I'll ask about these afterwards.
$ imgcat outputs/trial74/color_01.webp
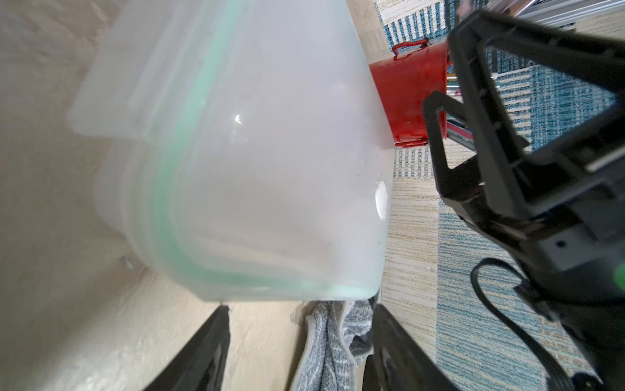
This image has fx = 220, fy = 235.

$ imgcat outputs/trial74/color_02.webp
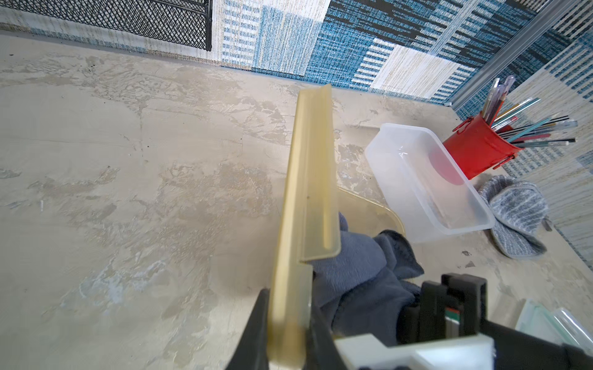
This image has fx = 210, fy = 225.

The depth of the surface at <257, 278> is 9.1 inches.
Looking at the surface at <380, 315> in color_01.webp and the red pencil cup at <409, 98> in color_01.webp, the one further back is the red pencil cup at <409, 98> in color_01.webp.
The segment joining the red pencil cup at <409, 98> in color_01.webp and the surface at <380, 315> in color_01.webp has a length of 8.0 inches.
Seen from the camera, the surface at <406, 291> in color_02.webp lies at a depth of 6.6 inches.
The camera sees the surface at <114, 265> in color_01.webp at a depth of 3.8 inches.
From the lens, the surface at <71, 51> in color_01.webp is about 3.3 inches away.
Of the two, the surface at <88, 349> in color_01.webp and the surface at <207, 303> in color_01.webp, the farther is the surface at <207, 303> in color_01.webp.
